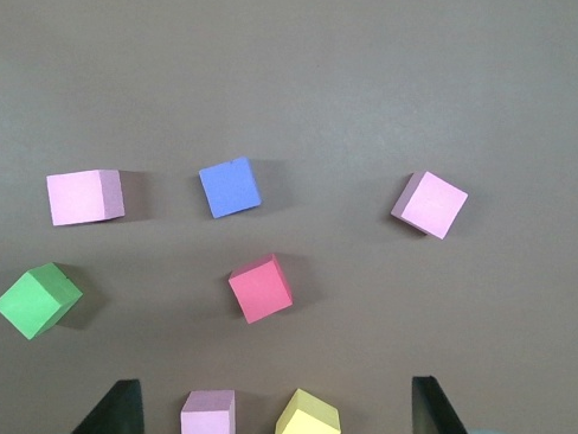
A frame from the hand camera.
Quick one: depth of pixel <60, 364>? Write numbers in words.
sixty-two centimetres

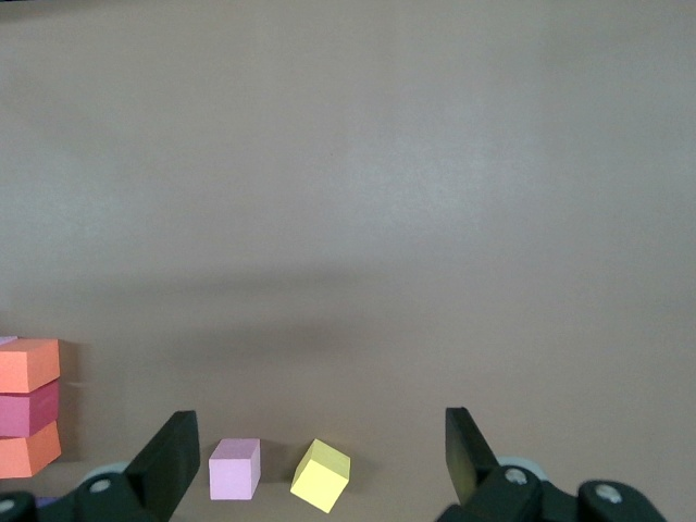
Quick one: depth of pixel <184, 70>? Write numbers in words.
sixty centimetres

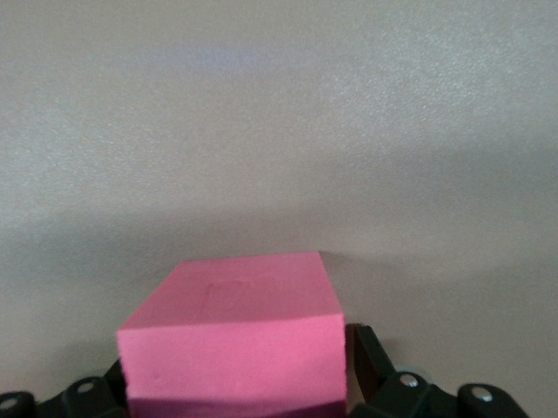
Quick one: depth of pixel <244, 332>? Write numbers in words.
nine centimetres

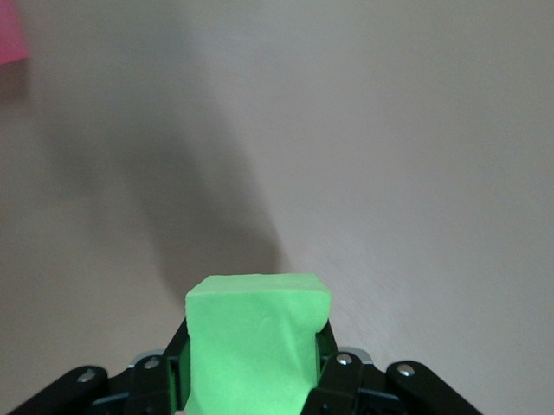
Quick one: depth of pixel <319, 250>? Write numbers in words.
twenty-four centimetres

